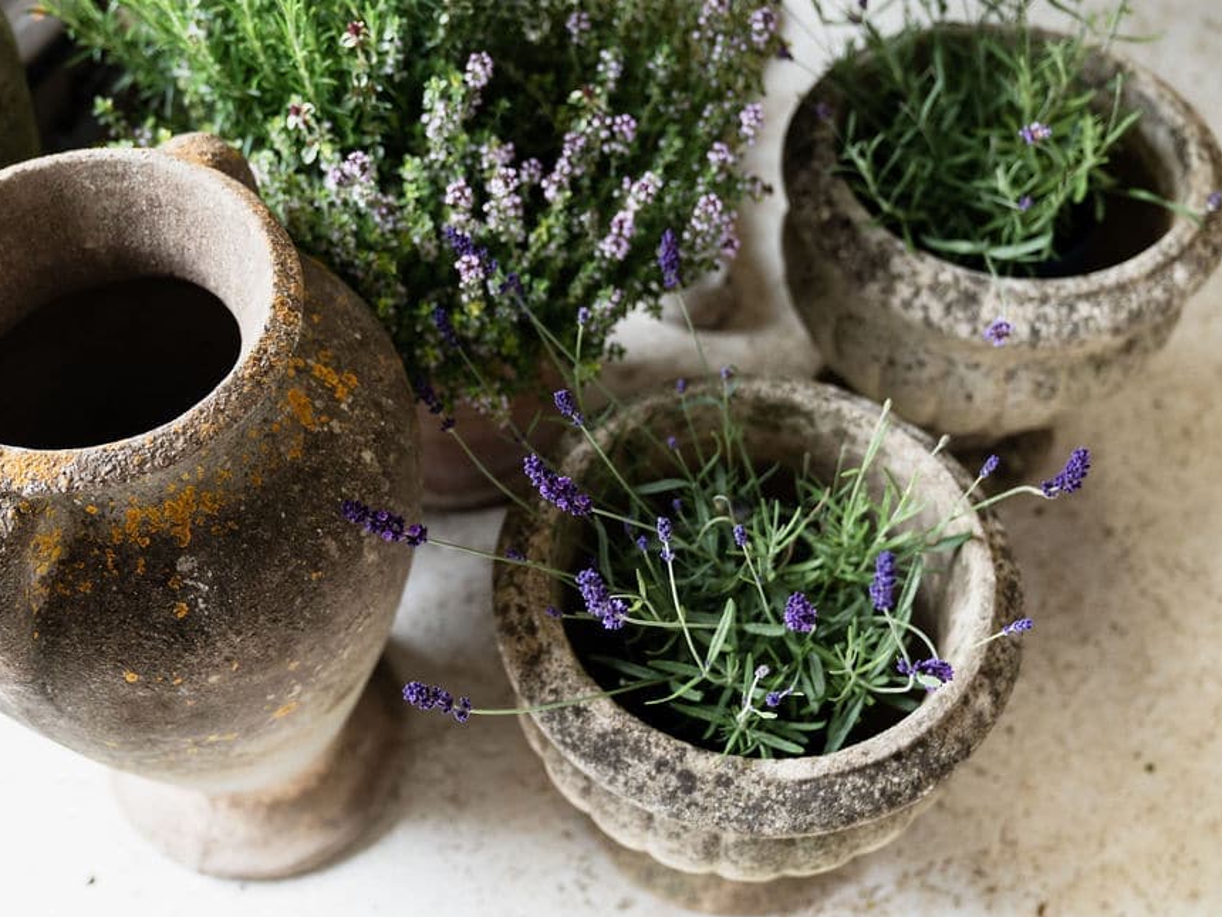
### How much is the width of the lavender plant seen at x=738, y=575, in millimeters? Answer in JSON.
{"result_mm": 359}

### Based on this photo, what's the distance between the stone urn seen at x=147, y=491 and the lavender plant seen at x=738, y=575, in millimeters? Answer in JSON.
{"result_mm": 311}

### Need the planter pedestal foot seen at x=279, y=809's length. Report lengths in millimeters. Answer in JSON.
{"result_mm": 144}

